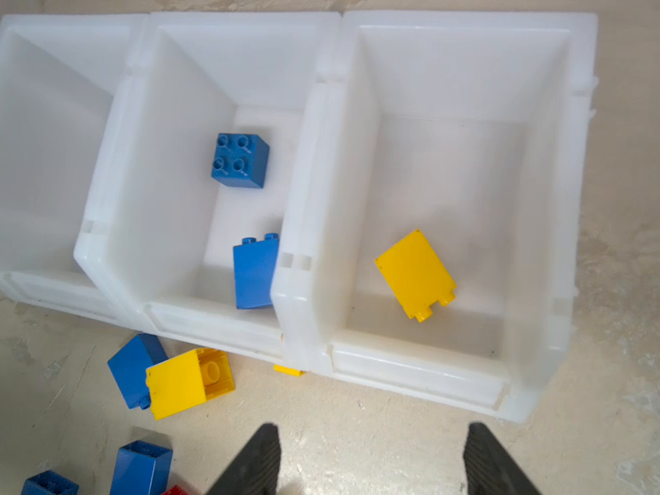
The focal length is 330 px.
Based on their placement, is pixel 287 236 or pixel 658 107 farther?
pixel 658 107

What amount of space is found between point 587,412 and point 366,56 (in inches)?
8.95

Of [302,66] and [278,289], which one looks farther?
[302,66]

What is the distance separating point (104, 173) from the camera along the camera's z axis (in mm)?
209

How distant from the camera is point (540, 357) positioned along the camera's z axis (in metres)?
0.128

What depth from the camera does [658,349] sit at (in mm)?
169

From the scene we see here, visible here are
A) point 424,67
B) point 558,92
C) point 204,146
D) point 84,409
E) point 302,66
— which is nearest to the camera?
point 558,92

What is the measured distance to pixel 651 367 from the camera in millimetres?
169

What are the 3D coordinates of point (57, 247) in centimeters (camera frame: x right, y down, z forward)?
(-21.3, 0.1, 29.9)

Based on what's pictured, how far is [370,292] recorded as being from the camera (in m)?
0.225

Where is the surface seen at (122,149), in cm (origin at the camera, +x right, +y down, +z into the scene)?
(-11.5, -5.1, 20.8)

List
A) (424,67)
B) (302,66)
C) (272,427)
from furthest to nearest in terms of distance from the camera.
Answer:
1. (302,66)
2. (424,67)
3. (272,427)

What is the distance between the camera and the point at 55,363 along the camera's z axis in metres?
0.304

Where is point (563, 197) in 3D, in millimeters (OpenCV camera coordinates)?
(98, -20, 130)

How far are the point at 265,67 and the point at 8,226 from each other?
0.211m

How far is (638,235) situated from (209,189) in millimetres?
290

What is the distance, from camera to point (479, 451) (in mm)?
78

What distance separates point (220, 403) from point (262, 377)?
3.6 centimetres

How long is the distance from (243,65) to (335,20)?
0.075 m

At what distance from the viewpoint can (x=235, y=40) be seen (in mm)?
204

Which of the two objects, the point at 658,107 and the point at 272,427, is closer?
the point at 272,427

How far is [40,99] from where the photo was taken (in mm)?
275

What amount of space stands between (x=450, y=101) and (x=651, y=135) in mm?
128
